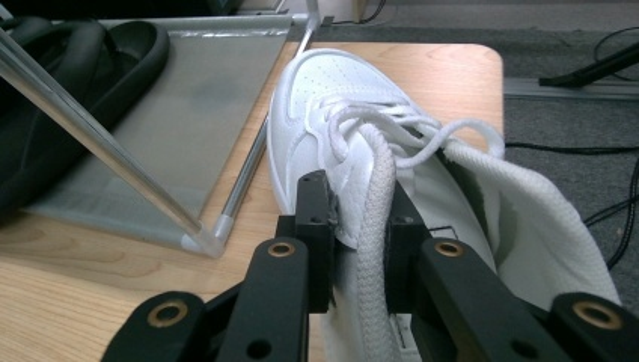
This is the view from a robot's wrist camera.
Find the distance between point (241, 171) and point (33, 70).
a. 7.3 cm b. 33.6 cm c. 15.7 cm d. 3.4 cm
c. 15.7 cm
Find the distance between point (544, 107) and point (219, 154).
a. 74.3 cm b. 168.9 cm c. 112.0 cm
c. 112.0 cm
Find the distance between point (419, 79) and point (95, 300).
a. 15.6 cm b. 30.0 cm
b. 30.0 cm
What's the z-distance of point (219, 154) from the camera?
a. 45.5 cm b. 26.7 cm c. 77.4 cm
b. 26.7 cm
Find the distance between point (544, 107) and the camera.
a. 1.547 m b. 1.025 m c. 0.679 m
b. 1.025 m
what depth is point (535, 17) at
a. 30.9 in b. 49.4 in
b. 49.4 in
